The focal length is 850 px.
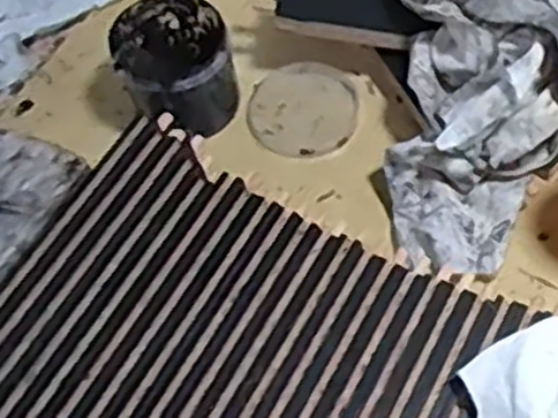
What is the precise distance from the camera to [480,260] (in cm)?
55.6

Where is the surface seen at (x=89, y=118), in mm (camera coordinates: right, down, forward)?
(-134, -67, 669)

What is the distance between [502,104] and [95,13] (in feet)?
1.15

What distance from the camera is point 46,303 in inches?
21.06

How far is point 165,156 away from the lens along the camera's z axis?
0.58 metres

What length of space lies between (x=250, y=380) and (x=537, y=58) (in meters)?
0.26

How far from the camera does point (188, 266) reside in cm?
53.9

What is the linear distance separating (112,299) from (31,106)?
210 millimetres

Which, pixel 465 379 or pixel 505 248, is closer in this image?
pixel 465 379

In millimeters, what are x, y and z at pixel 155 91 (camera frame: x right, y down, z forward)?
(-79, -79, 599)

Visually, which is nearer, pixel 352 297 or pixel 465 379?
pixel 465 379

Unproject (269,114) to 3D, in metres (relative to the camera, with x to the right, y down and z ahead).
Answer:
(-0.004, -0.070, 0.648)

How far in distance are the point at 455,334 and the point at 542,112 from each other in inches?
6.05

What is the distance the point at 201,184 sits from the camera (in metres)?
0.57

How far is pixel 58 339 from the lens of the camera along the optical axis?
522mm

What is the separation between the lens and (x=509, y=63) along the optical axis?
53.5 cm

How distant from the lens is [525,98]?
52.4cm

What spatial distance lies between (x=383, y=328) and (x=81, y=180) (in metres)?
0.21

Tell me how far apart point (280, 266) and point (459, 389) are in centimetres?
13.3

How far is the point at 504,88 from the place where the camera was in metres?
0.53
